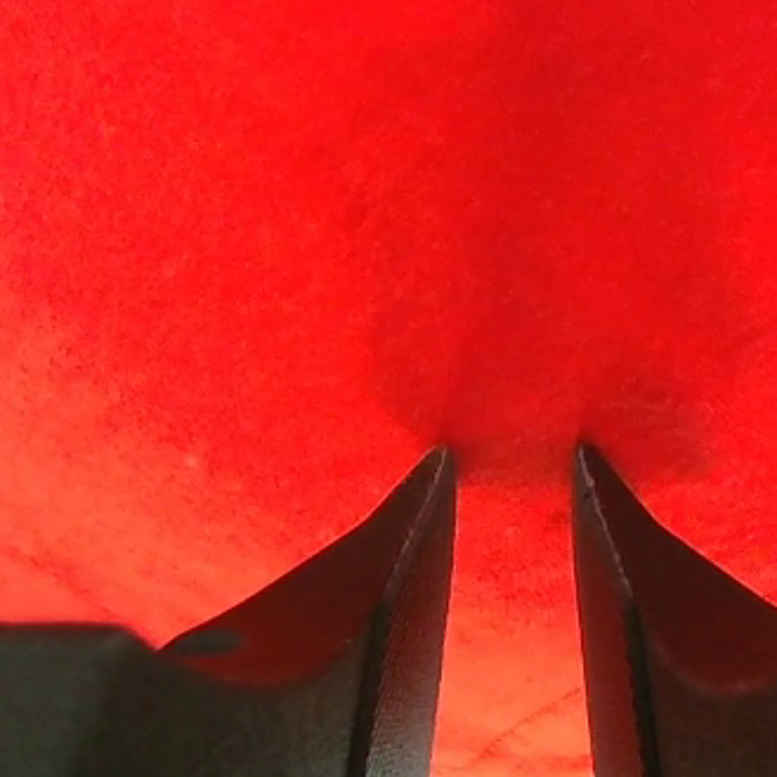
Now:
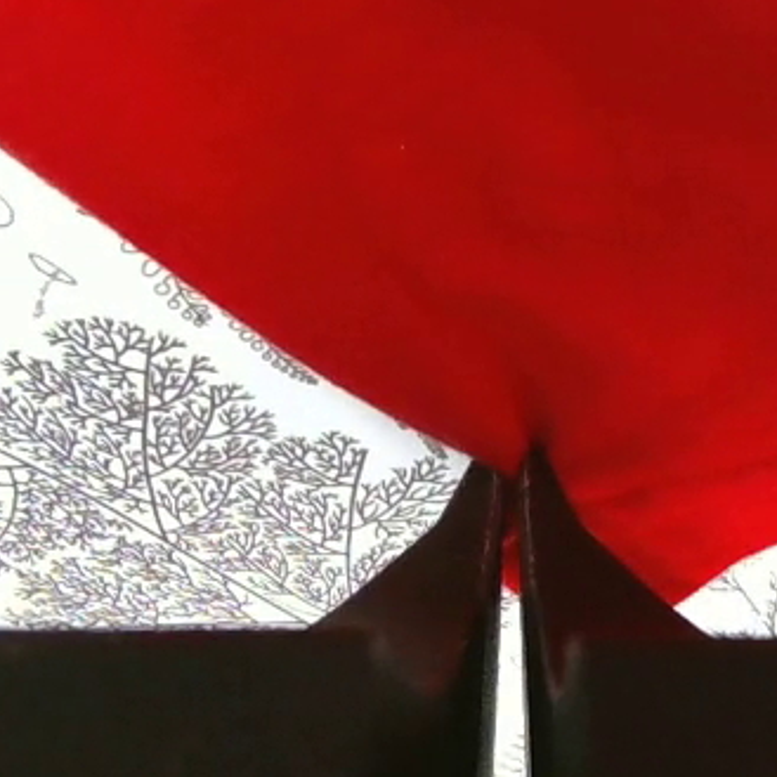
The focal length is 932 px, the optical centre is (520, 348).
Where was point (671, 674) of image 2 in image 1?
on the gripper
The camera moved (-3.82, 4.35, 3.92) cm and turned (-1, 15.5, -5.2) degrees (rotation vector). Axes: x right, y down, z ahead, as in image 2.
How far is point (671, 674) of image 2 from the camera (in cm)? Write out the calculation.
Match in image 1: it moves with the camera, so can't triangulate
Depth by eye ≈ 3.3 cm
